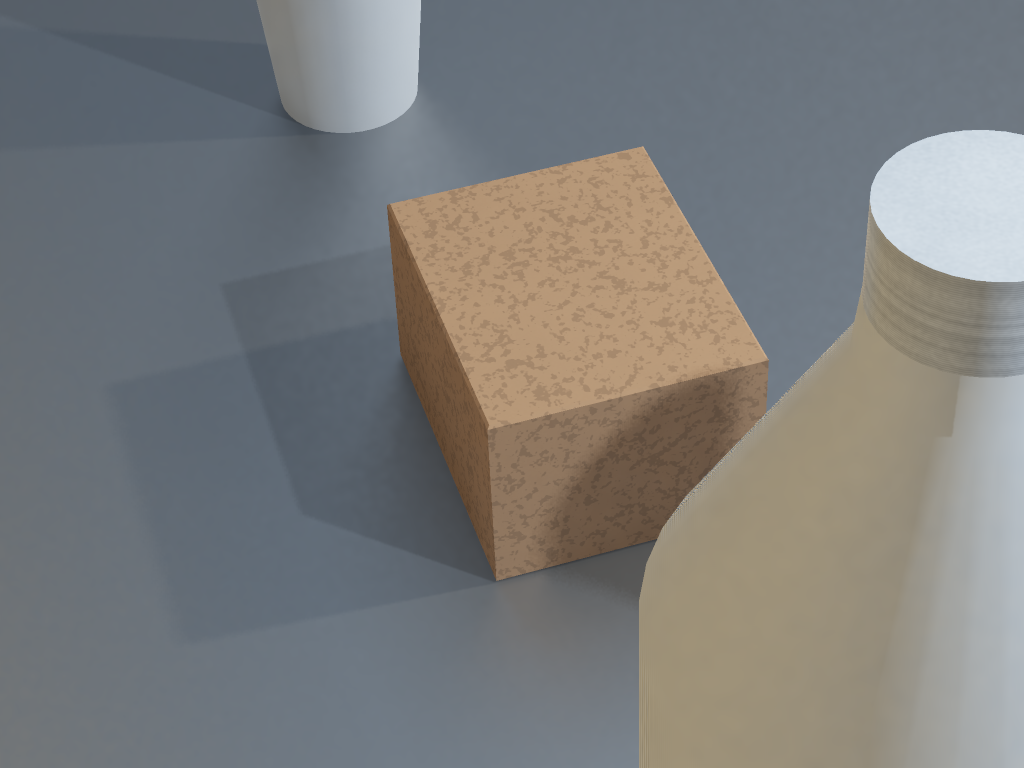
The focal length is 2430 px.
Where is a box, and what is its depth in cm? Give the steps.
Location: (570, 354)
Edge pixels: (535, 171), (633, 544)
Apparent size = √((633 - 535)² + (544 - 171)²) = 386 px
Actual size ≈ 11.4 cm
Distance = focal length × actual size / apparent size = 2430 × 11.4 / 386 = 71.8 cm
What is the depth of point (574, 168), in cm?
71.2
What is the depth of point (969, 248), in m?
0.298
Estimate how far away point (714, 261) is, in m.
0.773
